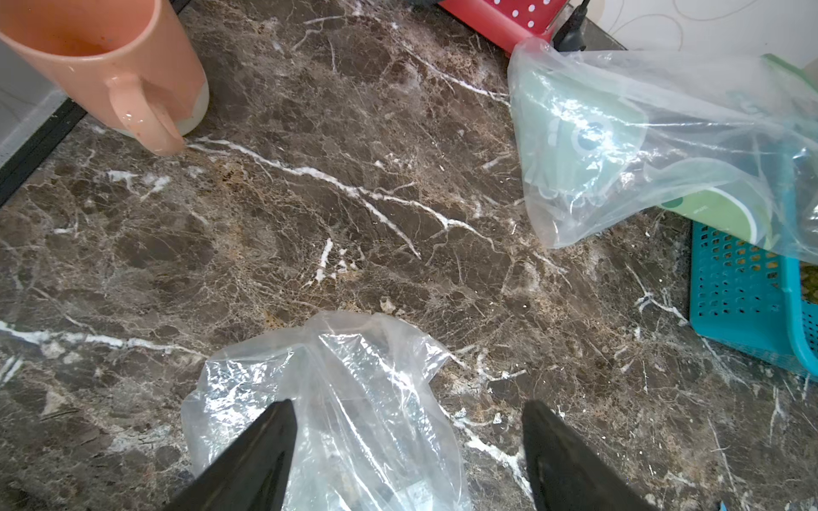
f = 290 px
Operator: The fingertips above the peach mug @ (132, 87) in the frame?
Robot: No.
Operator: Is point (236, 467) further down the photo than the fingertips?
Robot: Yes.
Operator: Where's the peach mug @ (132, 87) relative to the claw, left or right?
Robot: From what I can see, left.
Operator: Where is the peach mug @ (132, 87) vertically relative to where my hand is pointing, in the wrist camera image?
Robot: Estimate: 9.5 cm up.
